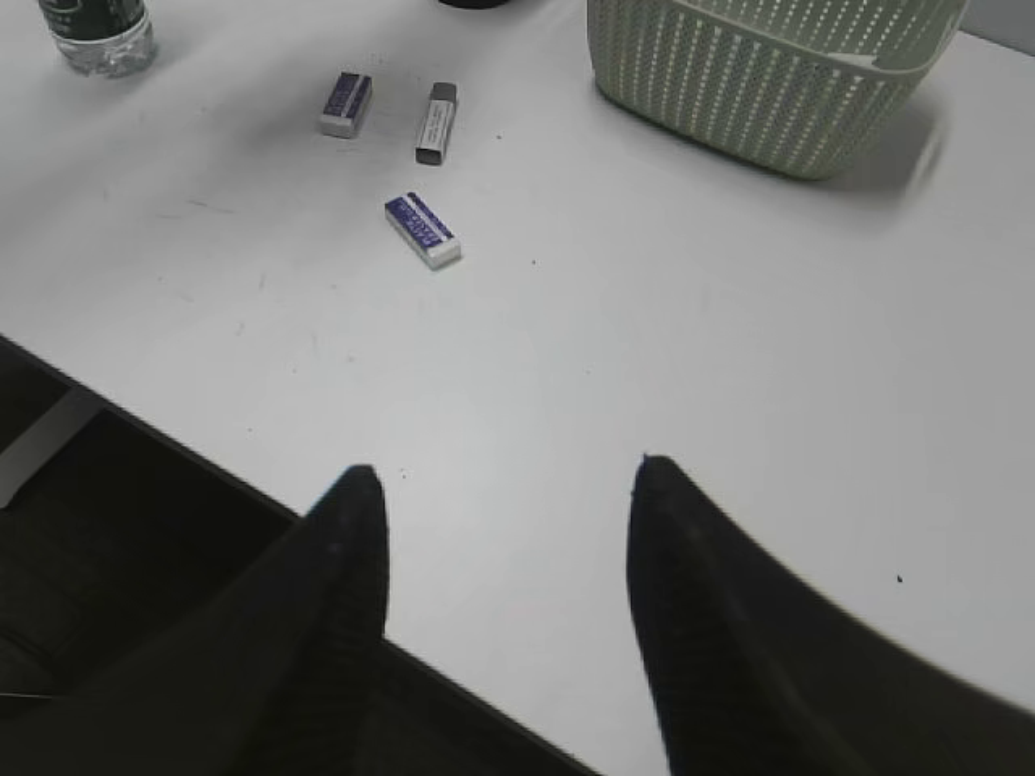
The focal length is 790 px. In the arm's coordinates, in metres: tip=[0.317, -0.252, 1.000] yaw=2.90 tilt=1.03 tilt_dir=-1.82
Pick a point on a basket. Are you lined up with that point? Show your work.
Basket: at (777, 97)
Spot straight below the gripper: (498, 755)
Gap right in the image ≈ 0.154 m
Gap up in the image ≈ 0.317 m
Image right, in the arm's axes = (cos(yaw), sin(yaw)) = (cos(2.90), sin(2.90)) = (-0.971, 0.239)
Image up, in the arm's axes = (-sin(yaw), cos(yaw)) = (-0.239, -0.971)
Move = gap right × image right + gap up × image up = 0.154 × (-0.971, 0.239) + 0.317 × (-0.239, -0.971) = (-0.225, -0.271) m
Goal = tip + move = (0.317, -0.252) + (-0.225, -0.271) = (0.092, -0.523) m
Distance to move = √((-0.225)² + (-0.271)²) = 0.352 m
Lined up (within 0.02 m)? 0.352 ≥ 0.02, so no
